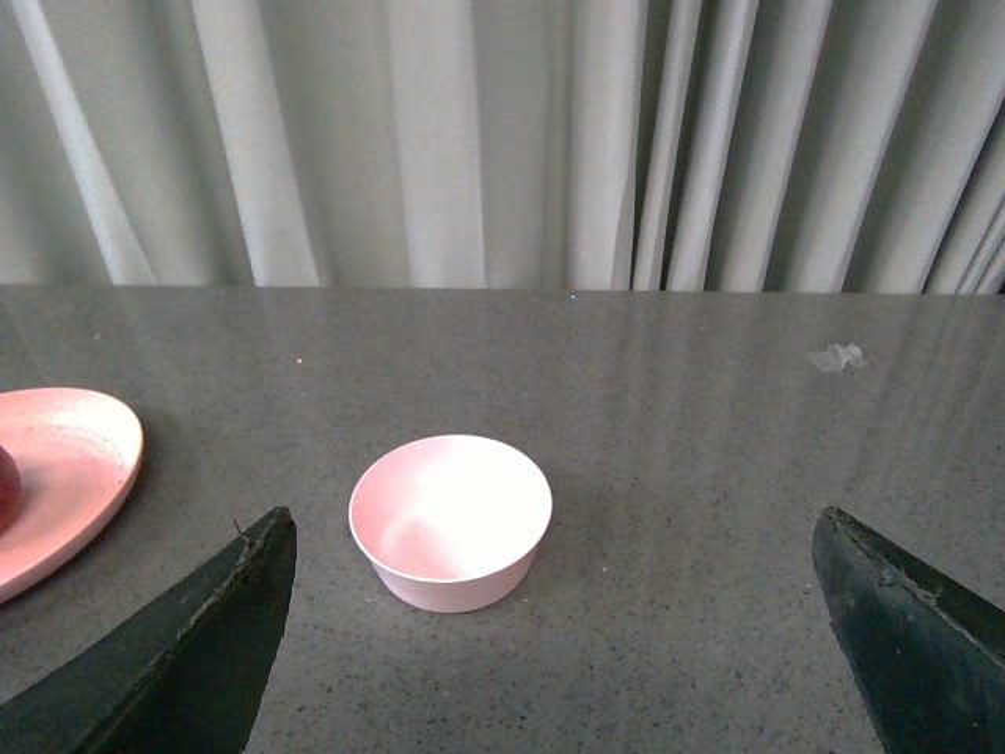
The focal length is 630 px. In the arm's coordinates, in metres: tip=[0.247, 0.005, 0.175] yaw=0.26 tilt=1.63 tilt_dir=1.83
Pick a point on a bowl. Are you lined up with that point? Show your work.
Bowl: pixel (451, 527)
Going straight down, the gripper lands: below the picture
Gap right in the picture ≈ -0.047 m
Gap up in the picture ≈ 0.244 m
Picture right, in the arm's axes = (cos(yaw), sin(yaw)) = (cos(0.26), sin(0.26)) = (0.966, 0.257)
Picture up, in the arm's axes = (-sin(yaw), cos(yaw)) = (-0.257, 0.966)
Move = gap right × picture right + gap up × picture up = -0.047 × (0.966, 0.257) + 0.244 × (-0.257, 0.966) = (-0.108, 0.224) m
New position = tip + move = (0.247, 0.005) + (-0.108, 0.224) = (0.139, 0.229) m
Distance to move = √((-0.108)² + 0.224²) = 0.249 m
Lined up (within 0.02 m)? 0.249 ≥ 0.02, so no
